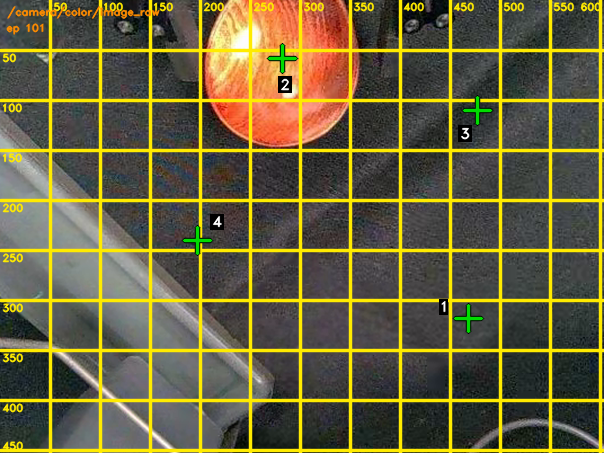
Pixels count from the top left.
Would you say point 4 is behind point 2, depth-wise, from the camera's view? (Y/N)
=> Y
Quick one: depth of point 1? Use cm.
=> 23.4
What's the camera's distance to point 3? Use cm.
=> 20.5
